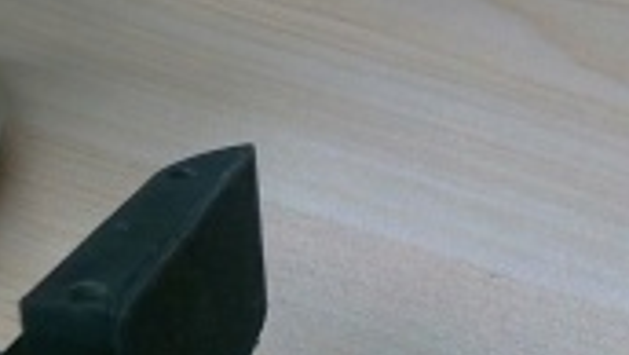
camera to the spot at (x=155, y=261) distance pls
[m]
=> 0.064
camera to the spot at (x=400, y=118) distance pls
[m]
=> 0.132
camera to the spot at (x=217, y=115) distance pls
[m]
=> 0.137
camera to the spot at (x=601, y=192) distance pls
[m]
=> 0.118
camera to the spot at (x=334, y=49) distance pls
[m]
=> 0.145
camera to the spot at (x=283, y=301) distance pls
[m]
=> 0.113
